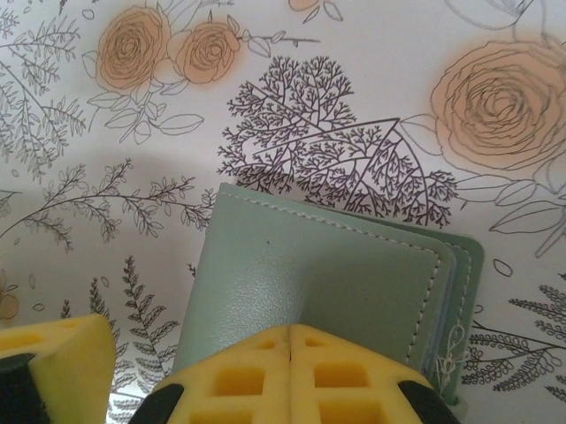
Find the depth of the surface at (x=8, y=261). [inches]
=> approx. 6.3 in
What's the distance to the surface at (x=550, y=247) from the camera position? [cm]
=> approx. 9.0 cm
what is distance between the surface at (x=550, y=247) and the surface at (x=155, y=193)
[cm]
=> approx. 13.1 cm
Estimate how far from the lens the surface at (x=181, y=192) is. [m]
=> approx. 0.131 m
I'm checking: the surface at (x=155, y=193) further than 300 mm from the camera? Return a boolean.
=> false
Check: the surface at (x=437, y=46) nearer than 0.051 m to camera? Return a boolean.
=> false
